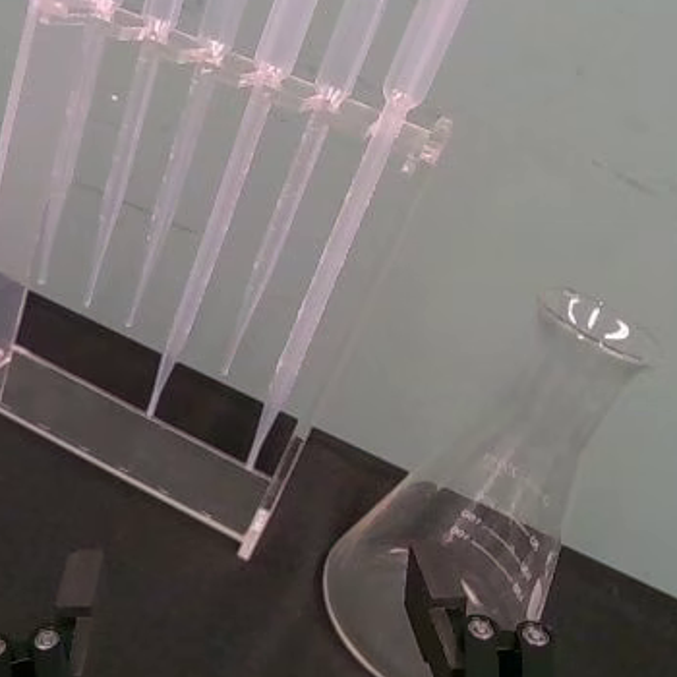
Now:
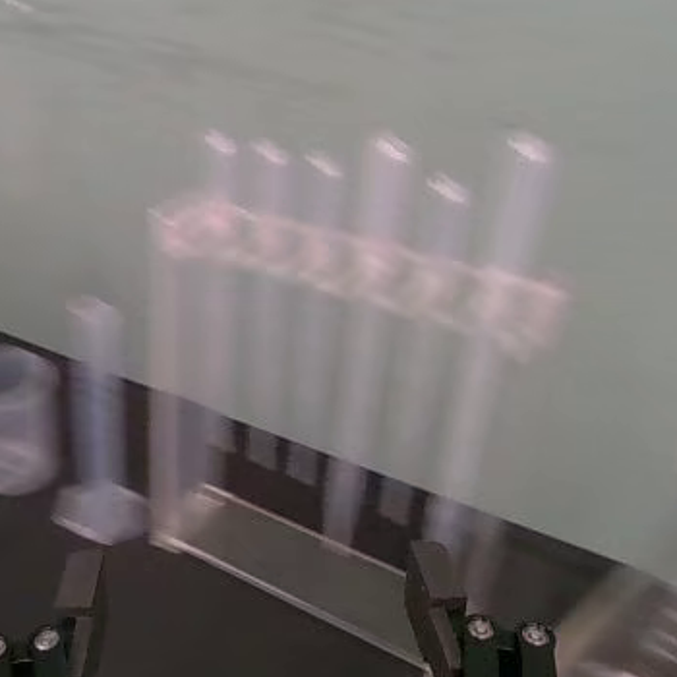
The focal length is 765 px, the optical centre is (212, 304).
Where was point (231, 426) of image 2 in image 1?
[37, 299]
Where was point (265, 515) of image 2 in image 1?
[72, 381]
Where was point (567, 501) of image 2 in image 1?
hidden
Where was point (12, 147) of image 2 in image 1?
out of view
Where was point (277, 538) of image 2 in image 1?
[83, 404]
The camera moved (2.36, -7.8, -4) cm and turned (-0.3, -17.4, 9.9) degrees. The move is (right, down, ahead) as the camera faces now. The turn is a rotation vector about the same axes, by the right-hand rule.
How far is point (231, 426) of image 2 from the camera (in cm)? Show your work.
Same point in image 1: (37, 299)
Lens distortion: small
With the camera's turn undone = (37, 299) rotated by (0.3, 17.4, -9.9) degrees = (273, 305)
Shift in y = 305 - 426 = -121 px
Pixels from centre = 305 - 304 = 1 px
Depth = (focal length × move down - pixels from centre × move ahead) / shift = (765 × (-7.8) - 1 × (-4)) / (-121) = (-5967 - (-4)) / (-121) = -5963 / (-121) = 49.3 cm
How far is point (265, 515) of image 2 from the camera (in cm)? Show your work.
Same point in image 1: (72, 381)
Lens distortion: small
With the camera's turn undone = (72, 381) rotated by (0.3, 17.4, -9.9) degrees = (320, 379)
Shift in y = 379 - 515 = -136 px
Pixels from centre = 379 - 304 = 75 px
Depth = (focal length × move down - pixels from centre × move ahead) / shift = (765 × (-7.8) - 75 × (-4)) / (-136) = (-5967 - (-300)) / (-136) = -5667 / (-136) = 41.7 cm
